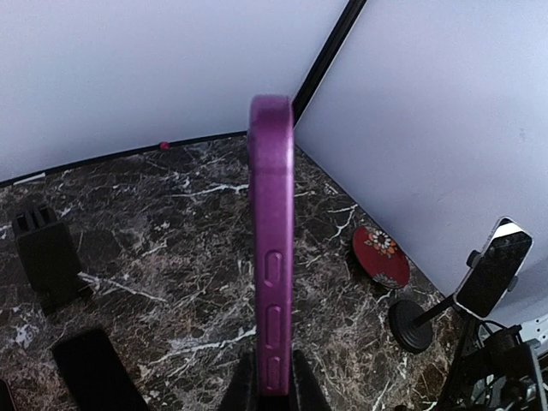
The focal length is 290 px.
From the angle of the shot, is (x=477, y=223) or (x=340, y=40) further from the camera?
(x=340, y=40)

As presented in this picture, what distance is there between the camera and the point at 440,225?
0.635 meters

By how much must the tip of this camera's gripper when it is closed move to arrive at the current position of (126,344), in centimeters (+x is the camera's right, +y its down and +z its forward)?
(-16.7, 10.6, 19.8)

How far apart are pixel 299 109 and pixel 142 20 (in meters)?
0.534

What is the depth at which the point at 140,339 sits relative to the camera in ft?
0.992

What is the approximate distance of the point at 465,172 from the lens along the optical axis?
565 mm

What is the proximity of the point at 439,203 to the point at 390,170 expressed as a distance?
0.149 m

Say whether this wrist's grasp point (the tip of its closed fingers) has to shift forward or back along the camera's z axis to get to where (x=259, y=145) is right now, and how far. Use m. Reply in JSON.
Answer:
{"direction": "back", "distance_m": 0.036}

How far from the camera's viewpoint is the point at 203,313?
14.23 inches

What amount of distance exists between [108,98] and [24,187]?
202 millimetres

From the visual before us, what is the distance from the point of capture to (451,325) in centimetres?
53.8

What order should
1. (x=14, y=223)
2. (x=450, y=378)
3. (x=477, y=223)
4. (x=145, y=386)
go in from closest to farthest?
(x=145, y=386), (x=14, y=223), (x=450, y=378), (x=477, y=223)

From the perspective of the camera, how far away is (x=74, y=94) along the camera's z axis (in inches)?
14.27

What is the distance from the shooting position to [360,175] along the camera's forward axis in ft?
2.469

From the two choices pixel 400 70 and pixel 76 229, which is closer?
pixel 76 229

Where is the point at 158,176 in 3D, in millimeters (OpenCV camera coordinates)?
(-191, -53, 495)

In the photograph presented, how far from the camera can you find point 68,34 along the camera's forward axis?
288 millimetres

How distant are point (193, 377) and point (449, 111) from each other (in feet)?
2.292

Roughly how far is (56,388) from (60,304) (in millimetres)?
101

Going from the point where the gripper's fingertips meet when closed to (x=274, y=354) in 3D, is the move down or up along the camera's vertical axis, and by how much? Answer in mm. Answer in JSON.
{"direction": "up", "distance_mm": 18}

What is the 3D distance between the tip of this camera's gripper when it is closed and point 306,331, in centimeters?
34.3

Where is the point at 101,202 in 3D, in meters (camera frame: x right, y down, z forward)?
(-0.256, -0.007, 0.406)

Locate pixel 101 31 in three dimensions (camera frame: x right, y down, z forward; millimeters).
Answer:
(-237, -251, 322)

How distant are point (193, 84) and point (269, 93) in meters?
0.260

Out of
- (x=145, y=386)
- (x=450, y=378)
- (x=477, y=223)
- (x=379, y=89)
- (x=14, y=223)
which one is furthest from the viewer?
(x=379, y=89)

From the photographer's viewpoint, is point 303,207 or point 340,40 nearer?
point 303,207

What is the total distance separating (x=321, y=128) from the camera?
797mm
